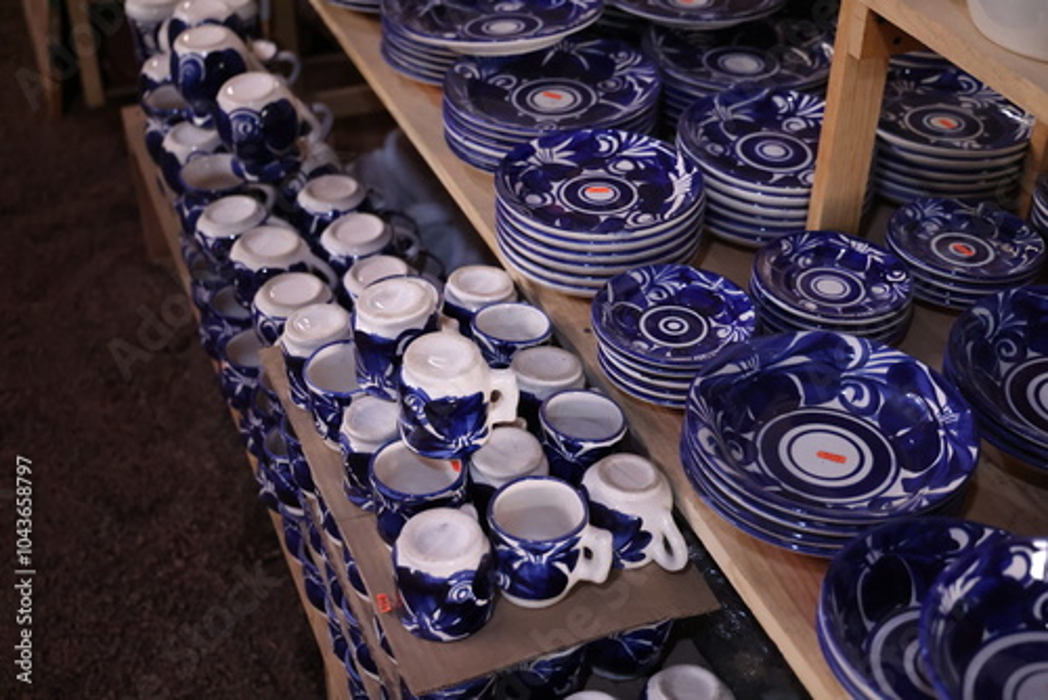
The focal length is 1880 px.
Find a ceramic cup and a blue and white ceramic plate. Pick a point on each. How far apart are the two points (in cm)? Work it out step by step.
Ceramic cup: pixel (443, 575), depth ≈ 148.6 cm
Blue and white ceramic plate: pixel (831, 426), depth ≈ 149.9 cm
Gap in the image plane ≈ 33.0 cm
Depth gap = 149.9 − 148.6 = 1.3 cm
Total distance = √(gap in the image plane² + depth gap²) = √(33.0² + 1.3²) = 33.0 cm
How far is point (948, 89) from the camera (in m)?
1.87
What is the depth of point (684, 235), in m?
1.70
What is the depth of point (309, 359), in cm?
175.1
